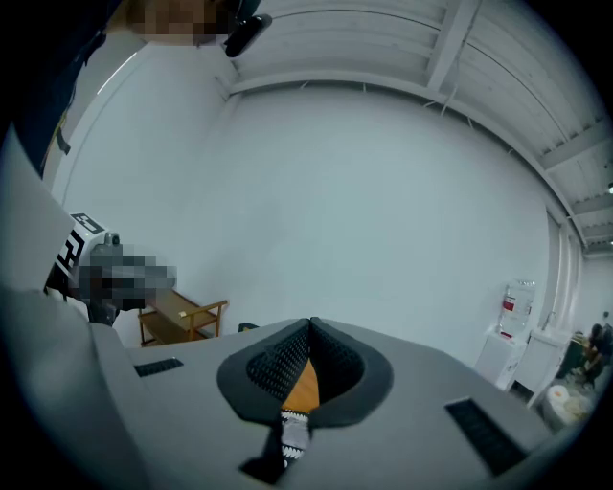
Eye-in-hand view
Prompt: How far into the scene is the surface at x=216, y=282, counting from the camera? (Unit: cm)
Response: The camera is 100.7 centimeters from the surface at x=216, y=282.

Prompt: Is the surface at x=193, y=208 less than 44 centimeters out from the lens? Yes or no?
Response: no

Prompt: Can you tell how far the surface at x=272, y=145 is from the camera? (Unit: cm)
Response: Approximately 102.2 centimeters.

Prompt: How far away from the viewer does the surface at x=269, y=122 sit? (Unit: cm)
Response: Approximately 105.3 centimeters.

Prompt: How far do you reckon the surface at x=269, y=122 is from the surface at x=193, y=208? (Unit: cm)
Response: Around 103.9 centimeters, point to point.

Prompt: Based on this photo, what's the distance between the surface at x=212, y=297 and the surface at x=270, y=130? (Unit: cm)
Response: About 148.9 centimeters, straight-line.

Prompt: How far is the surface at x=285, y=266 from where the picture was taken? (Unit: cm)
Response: Approximately 92.9 centimeters.

